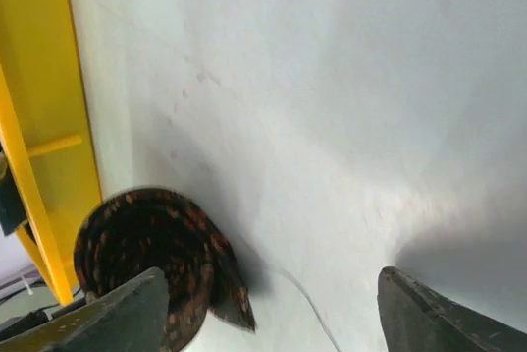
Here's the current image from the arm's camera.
Tell me the gap between the fingertips and the yellow plastic tray located at <16, 21>.
1: 98 centimeters
2: 46 centimeters
3: 10 centimeters
4: 22 centimeters
4
